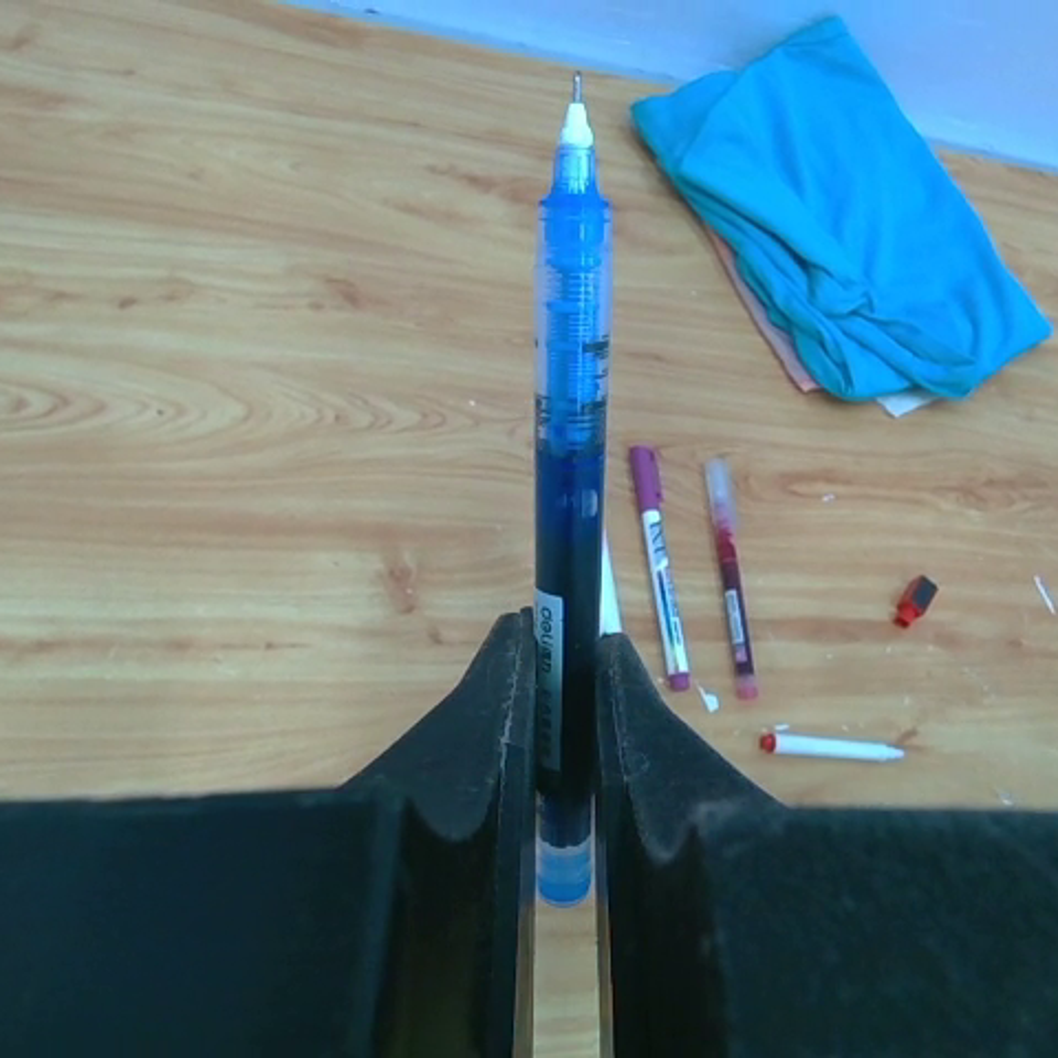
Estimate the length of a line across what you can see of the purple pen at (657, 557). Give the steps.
Physical size: about 14.0 cm
Edge pixels: (641, 447), (678, 691)
Apparent size = sqrt((678 - 641)^2 + (691 - 447)^2) = 247 px
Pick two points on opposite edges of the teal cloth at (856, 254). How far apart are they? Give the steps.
Physical size: about 28.0 cm
Edge pixels: (734, 71), (951, 397)
Apparent size = sqrt((951 - 734)^2 + (397 - 71)^2) = 392 px
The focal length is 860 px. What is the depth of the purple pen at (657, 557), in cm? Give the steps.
Depth = focal length * physical size / apparent size = 860 * 14.0 / 247 = 48.7 cm
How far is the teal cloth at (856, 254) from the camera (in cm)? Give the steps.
Depth = focal length * physical size / apparent size = 860 * 28.0 / 392 = 61.4 cm
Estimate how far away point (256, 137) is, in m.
0.523
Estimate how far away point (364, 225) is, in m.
0.517
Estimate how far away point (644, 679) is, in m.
0.116
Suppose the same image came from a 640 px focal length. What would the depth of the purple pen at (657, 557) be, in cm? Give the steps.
Depth = focal length * physical size / apparent size = 640 * 14.0 / 247 = 36.3 cm
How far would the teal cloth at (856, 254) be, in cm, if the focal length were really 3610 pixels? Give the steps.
Depth = focal length * physical size / apparent size = 3610 * 28.0 / 392 = 257.9 cm
